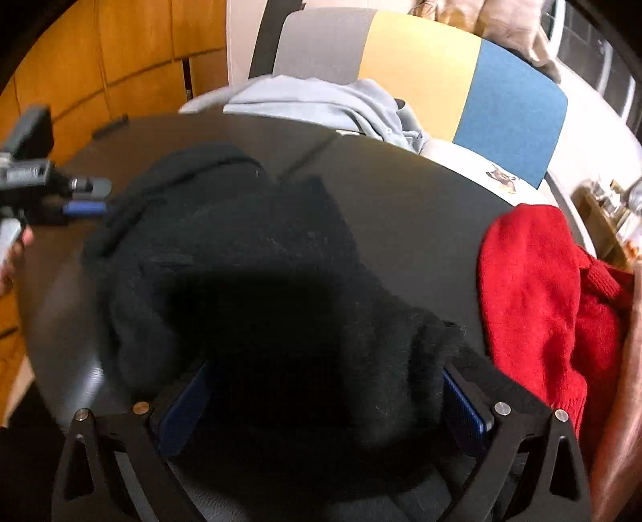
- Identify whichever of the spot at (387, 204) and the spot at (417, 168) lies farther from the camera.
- the spot at (417, 168)
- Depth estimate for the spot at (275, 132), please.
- about 34.0 centimetres
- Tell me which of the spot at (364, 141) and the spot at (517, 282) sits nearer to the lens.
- the spot at (517, 282)
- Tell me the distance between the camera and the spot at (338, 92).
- about 59.6 centimetres
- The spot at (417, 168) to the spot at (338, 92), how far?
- about 50.4 centimetres
